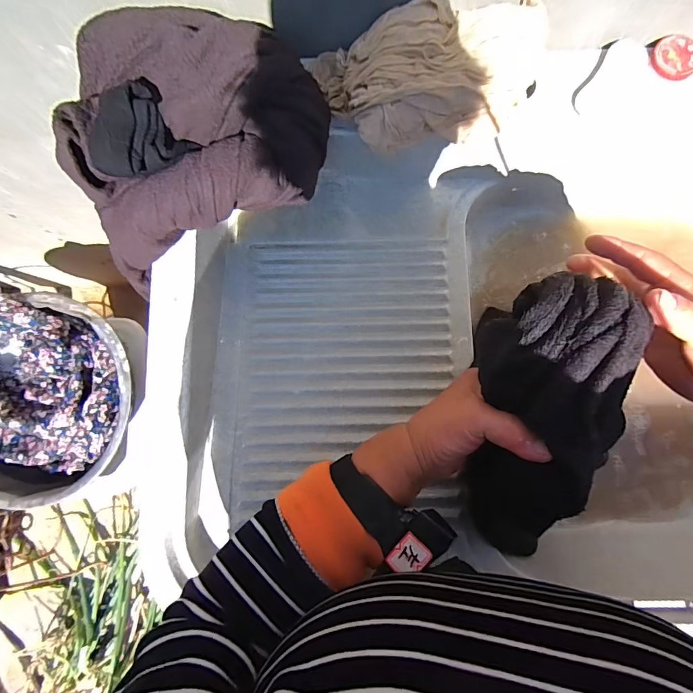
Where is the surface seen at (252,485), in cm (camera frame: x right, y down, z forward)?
(-9.3, 14.0, 42.0)

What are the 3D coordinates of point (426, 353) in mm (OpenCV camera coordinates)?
(89, 8, 443)

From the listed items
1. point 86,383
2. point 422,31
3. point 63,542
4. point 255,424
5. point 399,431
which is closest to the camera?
point 399,431

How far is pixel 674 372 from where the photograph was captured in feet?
0.991

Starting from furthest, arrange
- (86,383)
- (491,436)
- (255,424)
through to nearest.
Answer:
(86,383), (255,424), (491,436)

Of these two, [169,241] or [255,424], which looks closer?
[169,241]

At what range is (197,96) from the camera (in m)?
0.323

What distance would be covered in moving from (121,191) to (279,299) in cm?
17.9

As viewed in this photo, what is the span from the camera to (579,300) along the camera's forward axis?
0.236 m

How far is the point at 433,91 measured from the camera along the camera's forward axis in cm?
34.4

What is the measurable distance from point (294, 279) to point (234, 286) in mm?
69

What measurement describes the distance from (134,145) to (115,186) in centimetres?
4.6

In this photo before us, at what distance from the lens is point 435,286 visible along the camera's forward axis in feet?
1.526

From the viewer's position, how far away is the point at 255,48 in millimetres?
327

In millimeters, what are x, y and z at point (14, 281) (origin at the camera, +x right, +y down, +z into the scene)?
(-927, -184, 1214)

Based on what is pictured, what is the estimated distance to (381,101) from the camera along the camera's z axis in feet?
1.161

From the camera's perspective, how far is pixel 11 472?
0.850 metres

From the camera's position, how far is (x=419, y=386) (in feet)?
1.436

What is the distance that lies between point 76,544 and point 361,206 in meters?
1.243

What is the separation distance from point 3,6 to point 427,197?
435mm

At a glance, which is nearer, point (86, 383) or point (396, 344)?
point (396, 344)

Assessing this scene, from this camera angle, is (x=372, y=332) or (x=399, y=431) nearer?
(x=399, y=431)

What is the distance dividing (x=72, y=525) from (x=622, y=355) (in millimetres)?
1396
